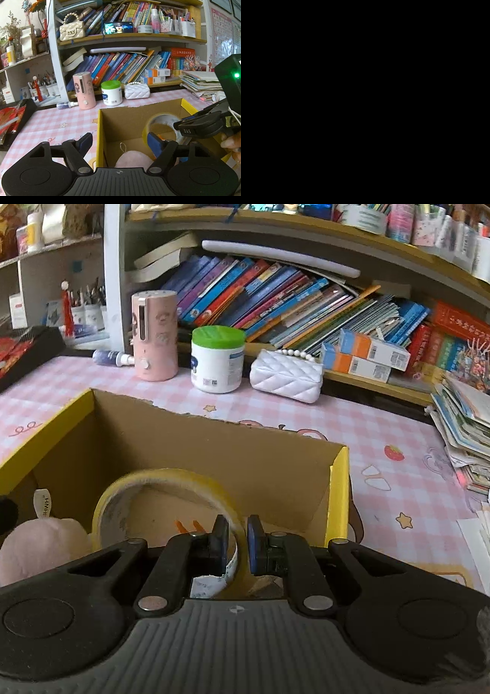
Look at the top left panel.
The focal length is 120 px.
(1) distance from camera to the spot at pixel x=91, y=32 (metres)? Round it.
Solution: 0.57 m
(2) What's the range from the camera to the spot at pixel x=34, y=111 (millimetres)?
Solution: 592 mm
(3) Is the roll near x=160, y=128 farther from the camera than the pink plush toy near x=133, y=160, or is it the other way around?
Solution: the roll
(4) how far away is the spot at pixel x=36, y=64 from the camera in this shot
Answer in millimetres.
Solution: 768 mm
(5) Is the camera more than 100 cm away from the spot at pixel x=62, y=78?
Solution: no
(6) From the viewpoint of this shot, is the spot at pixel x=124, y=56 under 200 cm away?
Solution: yes
